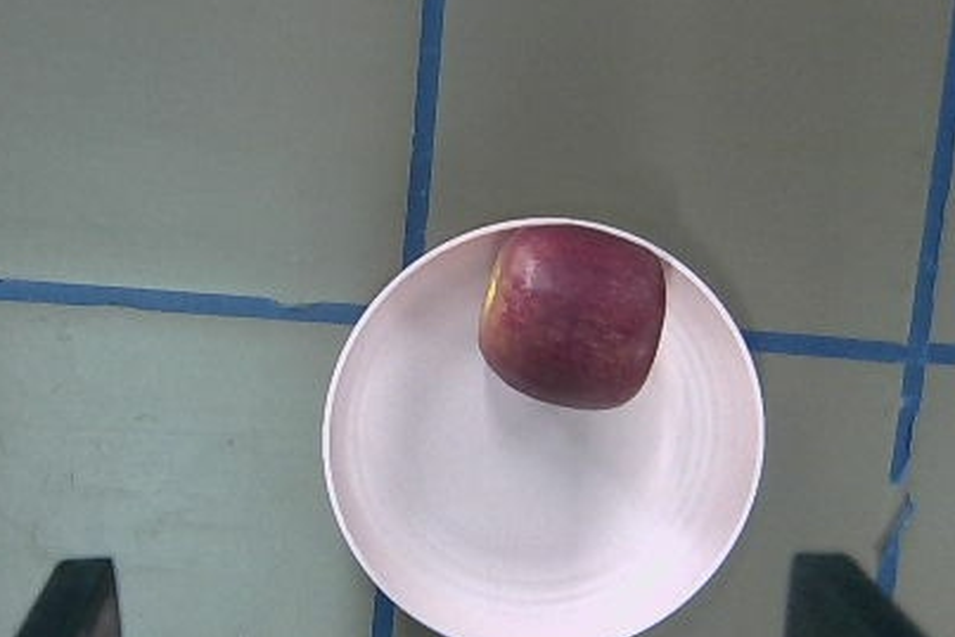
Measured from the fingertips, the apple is 11.3 inches away.
